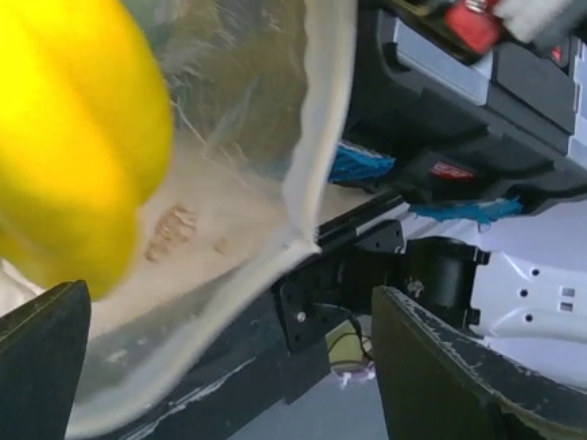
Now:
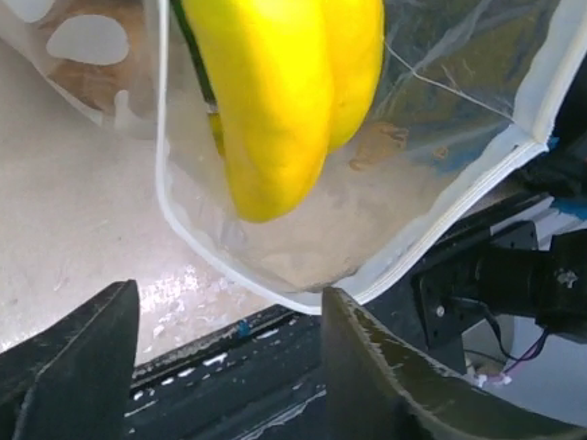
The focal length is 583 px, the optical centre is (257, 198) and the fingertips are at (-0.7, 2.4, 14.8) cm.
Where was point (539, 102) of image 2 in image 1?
[303, 194]
